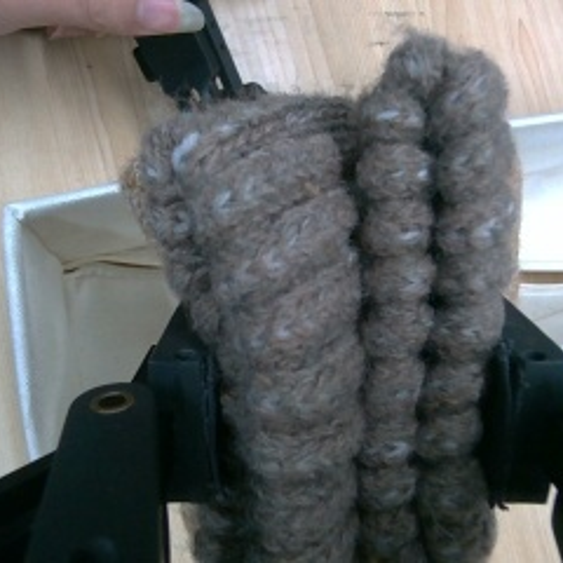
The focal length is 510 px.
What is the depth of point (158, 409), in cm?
7.4
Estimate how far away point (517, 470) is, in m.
0.08
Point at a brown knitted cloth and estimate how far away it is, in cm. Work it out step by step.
Pixel: (327, 205)
Opposite edges: (181, 297), (498, 297)
Size in pixels = 498 − 181 = 317 px
Real size ≈ 4.8 cm
Depth = focal length × real size ÷ size in pixels = 510 × 4.8 ÷ 317 = 7.7 cm
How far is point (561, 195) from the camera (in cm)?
33.9
